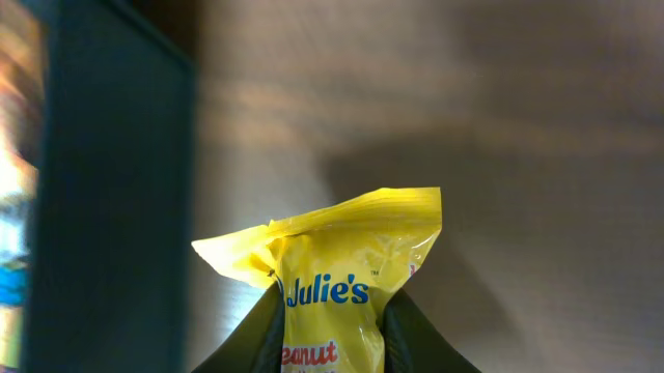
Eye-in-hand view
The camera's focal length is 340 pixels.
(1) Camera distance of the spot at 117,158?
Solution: 12.2 cm.
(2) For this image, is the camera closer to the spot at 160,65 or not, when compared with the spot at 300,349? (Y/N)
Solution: N.
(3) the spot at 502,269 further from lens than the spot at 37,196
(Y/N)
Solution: Y.
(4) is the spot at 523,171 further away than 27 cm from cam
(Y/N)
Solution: N.
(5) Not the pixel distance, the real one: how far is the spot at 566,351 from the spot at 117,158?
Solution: 19.3 cm.
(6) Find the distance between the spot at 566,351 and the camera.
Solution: 13.7 cm.
